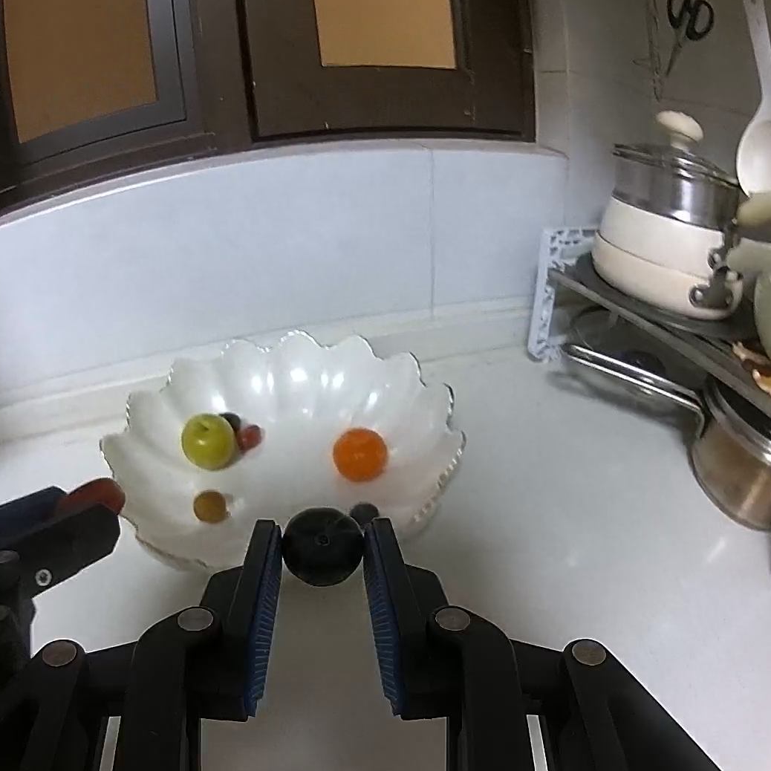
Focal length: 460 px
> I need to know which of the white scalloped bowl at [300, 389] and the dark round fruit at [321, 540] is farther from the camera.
The more distant is the white scalloped bowl.
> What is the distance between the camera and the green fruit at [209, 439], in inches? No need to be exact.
I'd say 15 inches.
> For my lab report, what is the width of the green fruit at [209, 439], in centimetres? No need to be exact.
About 5 centimetres across.
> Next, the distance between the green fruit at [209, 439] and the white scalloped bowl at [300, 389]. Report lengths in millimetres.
It comes to 116 millimetres.
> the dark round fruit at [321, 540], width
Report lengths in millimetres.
Looks like 22 millimetres.
